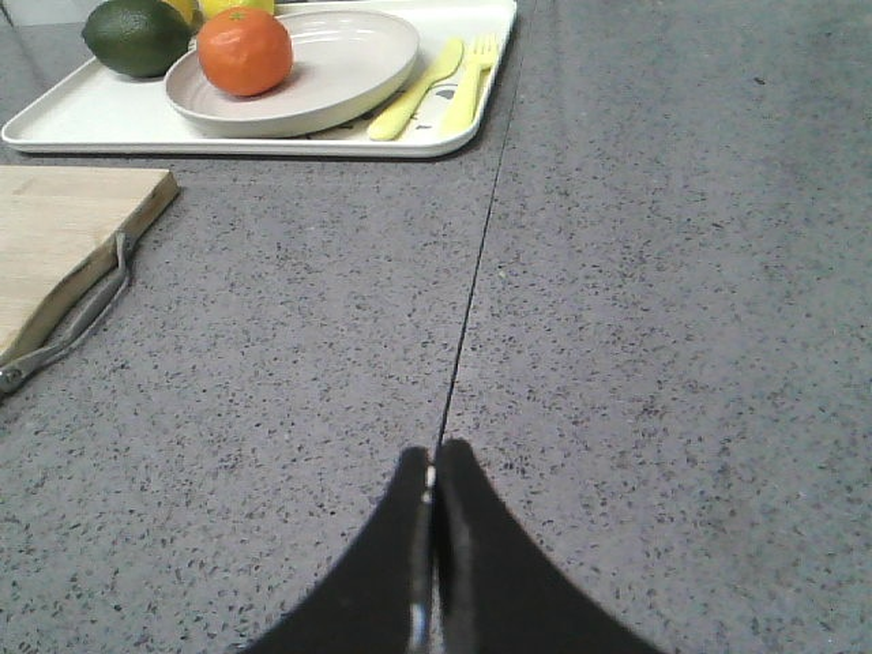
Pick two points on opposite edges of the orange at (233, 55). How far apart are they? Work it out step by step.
True span ~ 7.0 cm
Edges: (203, 71), (285, 30)
Span in pixels = sqrt((285 - 203)**2 + (71 - 30)**2) = 92 px
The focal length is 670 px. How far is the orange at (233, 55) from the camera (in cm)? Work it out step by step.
Distance from the camera = focal length * true span / span in pixels = 670 * 7.0 / 92 = 51.0 cm
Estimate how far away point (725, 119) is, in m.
0.446
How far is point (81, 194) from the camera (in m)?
0.436
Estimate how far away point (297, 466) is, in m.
0.281
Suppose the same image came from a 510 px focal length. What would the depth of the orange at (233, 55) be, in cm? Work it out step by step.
Distance from the camera = focal length * true span / span in pixels = 510 * 7.0 / 92 = 38.8 cm
